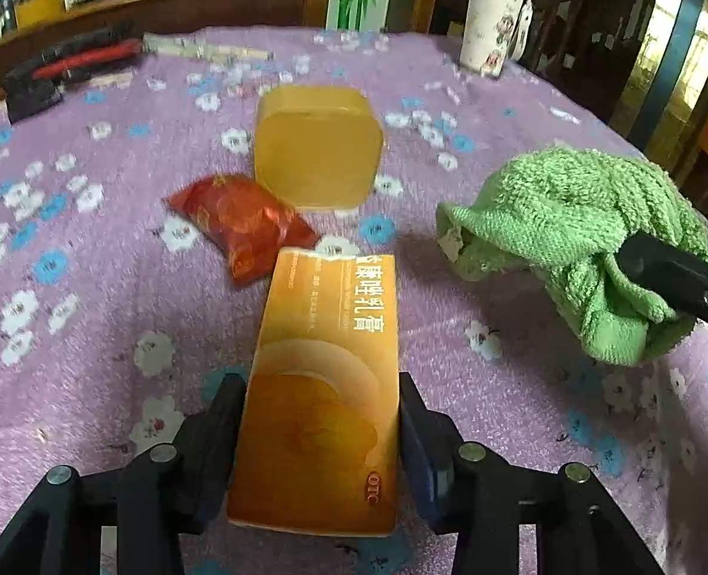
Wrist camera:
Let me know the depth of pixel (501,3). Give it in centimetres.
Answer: 37.7 centimetres
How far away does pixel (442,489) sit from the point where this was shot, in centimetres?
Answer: 7.1 centimetres
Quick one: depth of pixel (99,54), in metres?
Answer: 0.287 metres
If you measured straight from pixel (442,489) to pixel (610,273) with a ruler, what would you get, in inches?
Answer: 3.7 inches
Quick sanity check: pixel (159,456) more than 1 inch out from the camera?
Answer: yep
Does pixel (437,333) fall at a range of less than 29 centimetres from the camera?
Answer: yep
